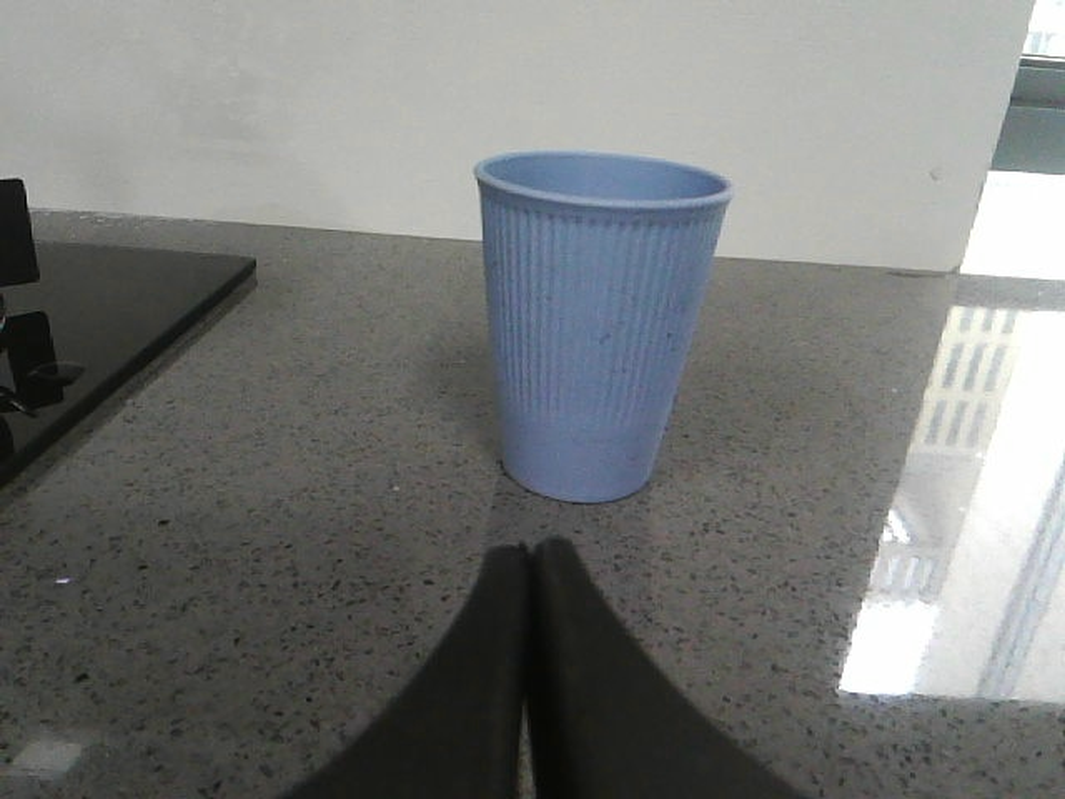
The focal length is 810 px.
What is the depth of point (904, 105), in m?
0.526
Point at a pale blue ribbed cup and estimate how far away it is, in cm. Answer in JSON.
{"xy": [601, 240], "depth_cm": 22.9}
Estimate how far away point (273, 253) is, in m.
0.514
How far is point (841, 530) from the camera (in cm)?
27.8
